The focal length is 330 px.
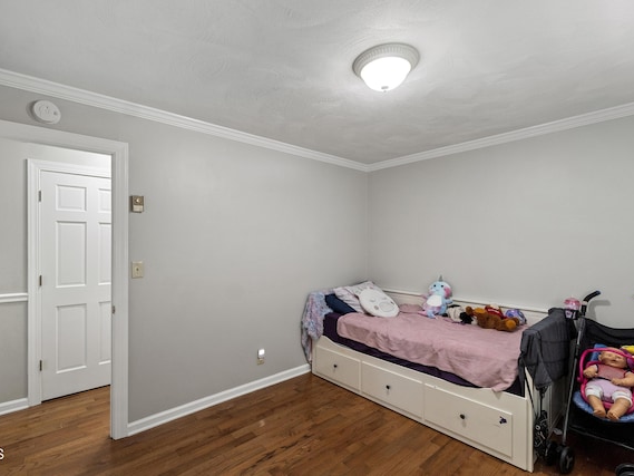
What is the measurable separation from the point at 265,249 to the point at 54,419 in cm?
215

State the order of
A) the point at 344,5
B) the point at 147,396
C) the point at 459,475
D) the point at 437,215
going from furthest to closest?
the point at 437,215 → the point at 147,396 → the point at 459,475 → the point at 344,5

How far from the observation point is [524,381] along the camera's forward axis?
210 centimetres

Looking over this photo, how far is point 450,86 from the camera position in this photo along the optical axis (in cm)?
212

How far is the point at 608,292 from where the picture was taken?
2.59 metres

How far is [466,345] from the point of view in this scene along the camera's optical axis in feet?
7.99

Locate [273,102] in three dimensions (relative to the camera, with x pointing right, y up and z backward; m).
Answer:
(-0.31, 0.95, -2.32)

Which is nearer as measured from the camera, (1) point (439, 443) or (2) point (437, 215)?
(1) point (439, 443)

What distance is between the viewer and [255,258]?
310cm

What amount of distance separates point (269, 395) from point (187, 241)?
157 cm

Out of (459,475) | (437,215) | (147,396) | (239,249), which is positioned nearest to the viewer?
(459,475)

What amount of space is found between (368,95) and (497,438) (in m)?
2.39

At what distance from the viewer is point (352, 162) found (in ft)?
13.2

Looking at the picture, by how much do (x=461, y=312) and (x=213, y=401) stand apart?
2.36m

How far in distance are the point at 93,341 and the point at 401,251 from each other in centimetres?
332

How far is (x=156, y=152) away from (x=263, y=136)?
0.98 m

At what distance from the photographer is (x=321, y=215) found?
3.72 m

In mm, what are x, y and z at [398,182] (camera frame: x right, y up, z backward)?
(942, 651, -3943)

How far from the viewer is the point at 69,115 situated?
2.09 metres

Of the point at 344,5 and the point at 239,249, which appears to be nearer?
the point at 344,5

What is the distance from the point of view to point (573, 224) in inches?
108

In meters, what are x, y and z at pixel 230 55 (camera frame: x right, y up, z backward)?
(-0.46, 0.96, -1.73)

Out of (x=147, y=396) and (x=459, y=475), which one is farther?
(x=147, y=396)
